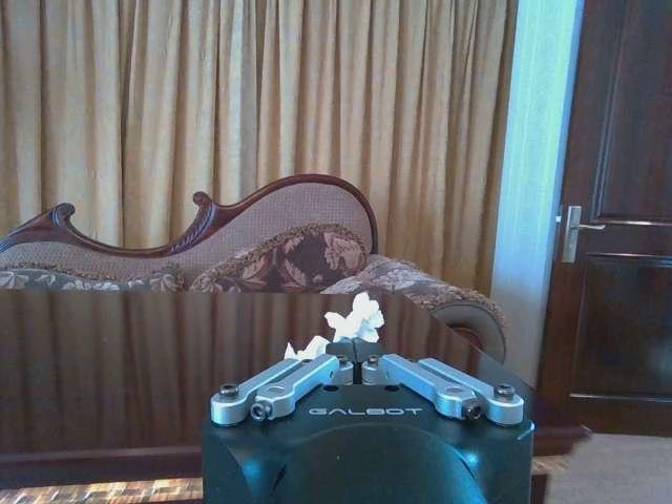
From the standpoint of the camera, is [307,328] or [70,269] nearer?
[307,328]

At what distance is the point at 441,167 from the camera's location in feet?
8.244

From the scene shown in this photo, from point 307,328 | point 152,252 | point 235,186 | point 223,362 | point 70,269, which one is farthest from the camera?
point 235,186

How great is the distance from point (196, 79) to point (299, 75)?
56.8 centimetres

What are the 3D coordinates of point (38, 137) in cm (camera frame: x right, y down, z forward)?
(-152.1, -61.0, 211.5)

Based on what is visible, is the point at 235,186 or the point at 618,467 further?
the point at 235,186

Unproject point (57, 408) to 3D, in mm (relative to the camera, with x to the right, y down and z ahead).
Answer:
(-218, 123, 323)

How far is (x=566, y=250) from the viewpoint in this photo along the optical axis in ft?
5.618

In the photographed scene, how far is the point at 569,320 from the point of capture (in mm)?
1761

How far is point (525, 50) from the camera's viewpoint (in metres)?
2.026

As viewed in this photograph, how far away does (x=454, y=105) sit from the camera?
2.527 metres

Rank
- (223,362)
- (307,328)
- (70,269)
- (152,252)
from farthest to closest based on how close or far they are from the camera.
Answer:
(152,252)
(70,269)
(307,328)
(223,362)

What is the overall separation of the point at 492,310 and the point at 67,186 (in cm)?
220.6

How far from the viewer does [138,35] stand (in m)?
2.139

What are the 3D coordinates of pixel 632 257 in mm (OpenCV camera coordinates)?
(1270, 15, 1715)

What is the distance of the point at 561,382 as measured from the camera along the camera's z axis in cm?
180.7

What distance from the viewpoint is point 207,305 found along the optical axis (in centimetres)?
60.8

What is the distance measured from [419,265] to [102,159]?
1919mm

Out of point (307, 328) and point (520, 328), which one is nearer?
point (307, 328)

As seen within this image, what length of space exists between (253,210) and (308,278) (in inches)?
17.72

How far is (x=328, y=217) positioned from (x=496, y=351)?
947 mm

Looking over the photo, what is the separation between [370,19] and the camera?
2366 mm

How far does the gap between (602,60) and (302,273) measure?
145.9 cm
